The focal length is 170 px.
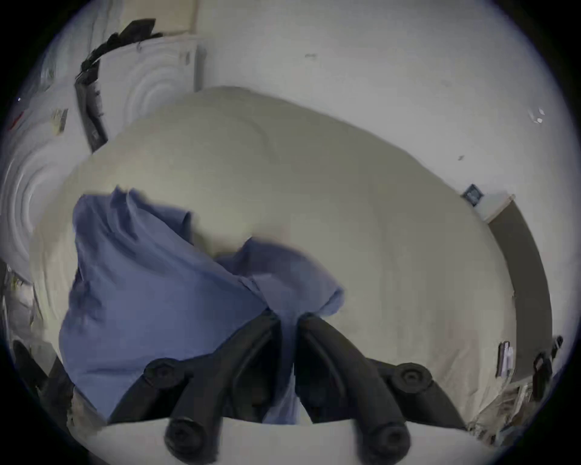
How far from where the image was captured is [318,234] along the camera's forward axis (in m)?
0.269

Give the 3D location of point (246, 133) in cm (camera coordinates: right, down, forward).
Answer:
(-11.5, -25.9, 38.9)

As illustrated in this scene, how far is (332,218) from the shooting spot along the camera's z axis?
295 millimetres

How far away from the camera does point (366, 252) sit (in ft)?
0.898

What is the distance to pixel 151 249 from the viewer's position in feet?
0.625

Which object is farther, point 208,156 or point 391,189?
point 391,189

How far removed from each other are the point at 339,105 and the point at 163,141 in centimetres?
78.0

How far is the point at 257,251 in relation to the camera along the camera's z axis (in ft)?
0.747

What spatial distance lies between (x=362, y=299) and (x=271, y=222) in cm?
18.0

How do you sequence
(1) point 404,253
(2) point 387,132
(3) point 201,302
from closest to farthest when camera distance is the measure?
(3) point 201,302 → (1) point 404,253 → (2) point 387,132

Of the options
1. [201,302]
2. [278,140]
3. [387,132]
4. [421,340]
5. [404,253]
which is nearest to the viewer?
[201,302]

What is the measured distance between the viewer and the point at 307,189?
12.50 inches

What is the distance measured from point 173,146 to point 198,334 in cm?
39.4

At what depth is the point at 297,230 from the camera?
26.4cm

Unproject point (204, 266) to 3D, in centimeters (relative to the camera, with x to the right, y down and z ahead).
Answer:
(-10.6, 4.1, 19.1)

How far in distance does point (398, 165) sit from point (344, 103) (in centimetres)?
41.5

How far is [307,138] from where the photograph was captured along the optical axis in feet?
1.463

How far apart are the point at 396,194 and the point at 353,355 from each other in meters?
0.471

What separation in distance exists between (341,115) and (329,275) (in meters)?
0.836

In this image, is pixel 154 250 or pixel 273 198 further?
pixel 273 198

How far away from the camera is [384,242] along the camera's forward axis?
0.973 ft

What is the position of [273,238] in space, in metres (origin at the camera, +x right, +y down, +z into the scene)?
(-0.026, 0.007, 0.248)

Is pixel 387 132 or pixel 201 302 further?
pixel 387 132
